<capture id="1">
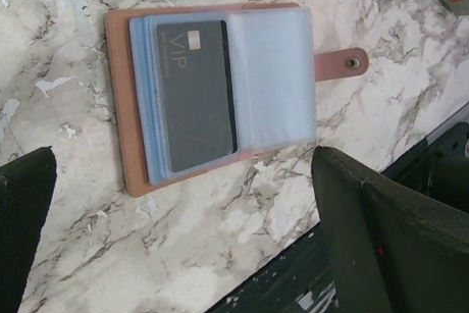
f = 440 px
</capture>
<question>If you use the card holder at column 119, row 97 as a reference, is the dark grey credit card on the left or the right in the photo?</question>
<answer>right</answer>
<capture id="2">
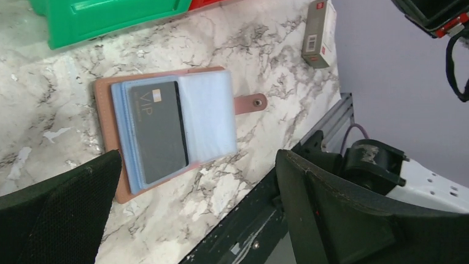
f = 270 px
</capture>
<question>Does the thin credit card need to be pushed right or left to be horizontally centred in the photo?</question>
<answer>right</answer>
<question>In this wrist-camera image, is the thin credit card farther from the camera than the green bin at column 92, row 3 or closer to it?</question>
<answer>farther</answer>
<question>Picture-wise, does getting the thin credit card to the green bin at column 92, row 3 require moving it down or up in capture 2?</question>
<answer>up</answer>
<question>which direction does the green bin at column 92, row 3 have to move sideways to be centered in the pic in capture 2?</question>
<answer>right</answer>
